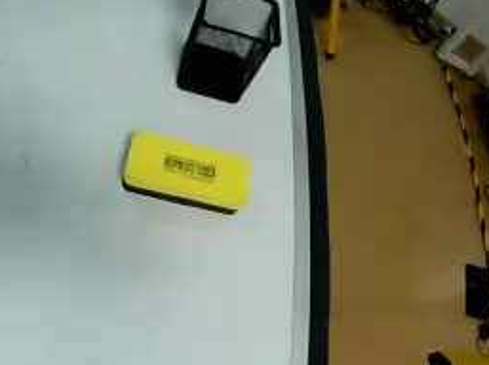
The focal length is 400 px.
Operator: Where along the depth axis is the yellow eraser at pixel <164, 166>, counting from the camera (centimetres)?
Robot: 34.2 cm
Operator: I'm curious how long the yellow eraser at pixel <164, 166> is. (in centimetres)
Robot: 10.9 cm
